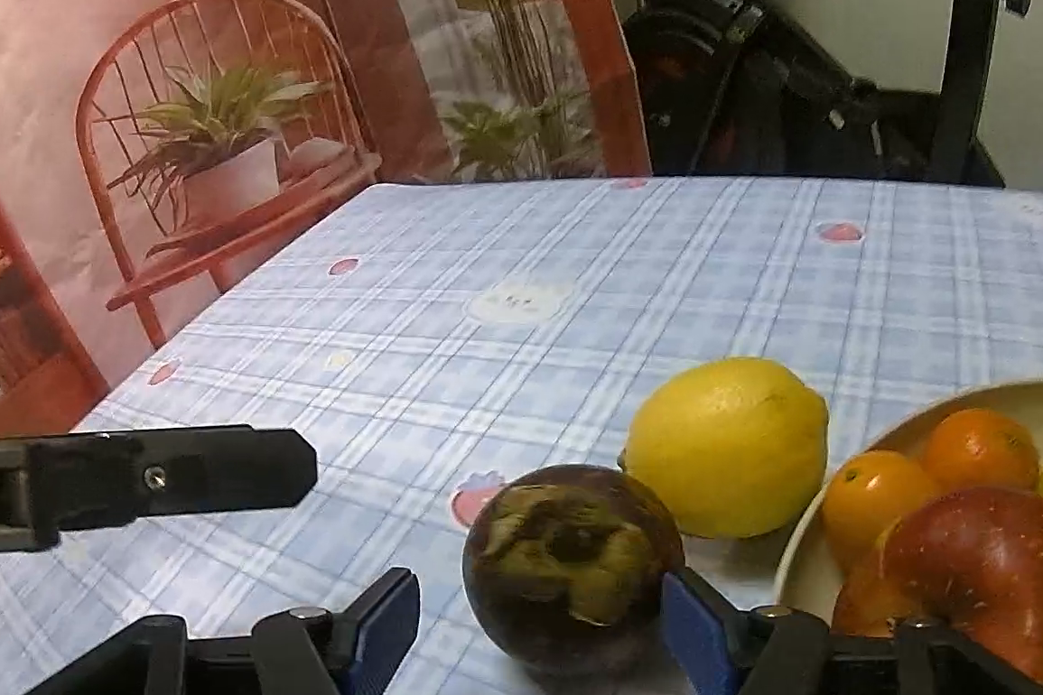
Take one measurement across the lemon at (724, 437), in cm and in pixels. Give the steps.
Physical size ≈ 5.6 cm
Endpoints: (668, 381), (800, 513)
Apparent size = √((800 − 668)² + (513 − 381)²) = 187 px
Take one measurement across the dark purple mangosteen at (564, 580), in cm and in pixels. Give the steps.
Physical size ≈ 5.0 cm
Endpoints: (531, 672), (605, 468)
Apparent size = √((605 − 531)² + (672 − 468)²) = 217 px
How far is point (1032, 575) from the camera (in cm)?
10.5
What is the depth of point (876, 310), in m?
0.29
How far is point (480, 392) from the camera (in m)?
0.32
